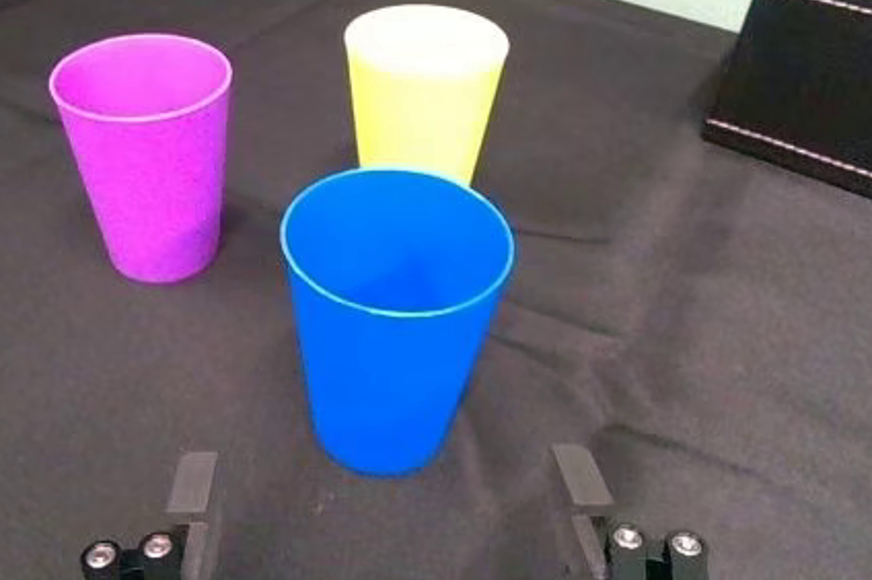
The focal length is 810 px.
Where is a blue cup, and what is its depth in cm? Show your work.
Location: (395, 254)
Opposite edges: (321, 443), (424, 172)
Apparent span = √((424 - 321)² + (443 - 172)²) = 290 px
Actual span ≈ 9.2 cm
Distance = focal length × actual span / apparent span = 810 × 9.2 / 290 = 25.7 cm
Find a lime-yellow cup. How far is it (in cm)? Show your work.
Location: (432, 126)
Opposite edges: (350, 76), (492, 102)
Apparent span = √((492 - 350)² + (102 - 76)²) = 144 px
Actual span ≈ 5.5 cm
Distance = focal length × actual span / apparent span = 810 × 5.5 / 144 = 30.9 cm
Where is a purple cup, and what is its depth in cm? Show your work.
Location: (140, 99)
Opposite edges: (125, 274), (144, 34)
Apparent span = √((144 - 125)² + (274 - 34)²) = 241 px
Actual span ≈ 9.3 cm
Distance = focal length × actual span / apparent span = 810 × 9.3 / 241 = 31.3 cm
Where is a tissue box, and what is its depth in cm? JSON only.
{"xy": [852, 70], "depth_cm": 36.1}
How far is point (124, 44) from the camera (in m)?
0.309
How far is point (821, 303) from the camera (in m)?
0.326
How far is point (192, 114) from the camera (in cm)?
27.0
